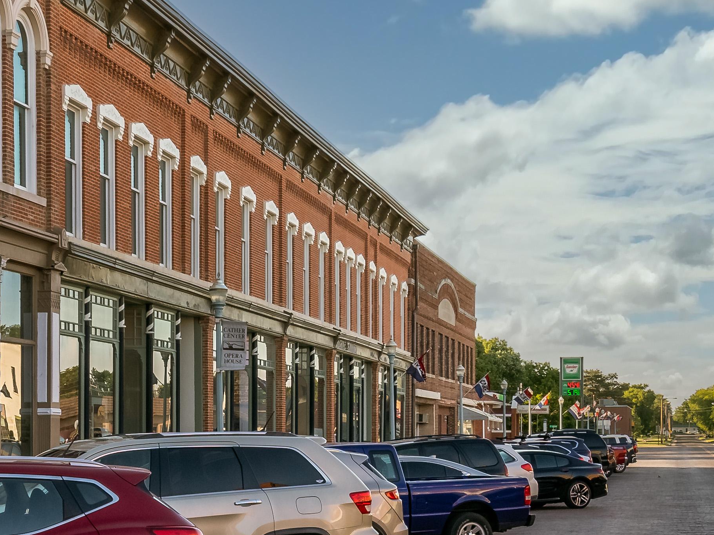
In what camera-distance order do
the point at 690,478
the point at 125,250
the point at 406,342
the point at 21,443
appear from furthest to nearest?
the point at 406,342 > the point at 690,478 > the point at 125,250 > the point at 21,443

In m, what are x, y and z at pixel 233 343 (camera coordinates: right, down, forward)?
(-2.14, 1.32, 30.86)

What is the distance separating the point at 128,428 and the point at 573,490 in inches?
395

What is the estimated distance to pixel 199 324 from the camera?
4295 centimetres

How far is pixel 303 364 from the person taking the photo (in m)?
55.3

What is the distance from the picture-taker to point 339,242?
61.5 meters

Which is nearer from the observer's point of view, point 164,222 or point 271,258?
point 164,222

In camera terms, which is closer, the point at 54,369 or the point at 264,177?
the point at 54,369

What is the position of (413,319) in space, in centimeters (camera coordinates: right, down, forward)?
(251, 231, 7906)

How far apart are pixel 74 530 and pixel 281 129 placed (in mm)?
41147

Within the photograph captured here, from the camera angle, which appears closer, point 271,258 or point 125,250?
point 125,250

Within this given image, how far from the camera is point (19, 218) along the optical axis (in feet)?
101

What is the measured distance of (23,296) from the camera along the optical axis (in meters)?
31.8

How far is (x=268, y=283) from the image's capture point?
5020cm

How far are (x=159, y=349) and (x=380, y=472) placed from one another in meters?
16.9

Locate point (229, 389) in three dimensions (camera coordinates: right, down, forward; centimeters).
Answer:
(-316, 299, 4388)

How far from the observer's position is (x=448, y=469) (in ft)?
79.6

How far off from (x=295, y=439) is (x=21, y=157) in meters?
16.9

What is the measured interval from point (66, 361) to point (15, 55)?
5.97 metres

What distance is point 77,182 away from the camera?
34.3 meters

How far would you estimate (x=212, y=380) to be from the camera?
4255cm

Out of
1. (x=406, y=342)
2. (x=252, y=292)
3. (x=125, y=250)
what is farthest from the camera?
(x=406, y=342)

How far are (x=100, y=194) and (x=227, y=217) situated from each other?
1072cm
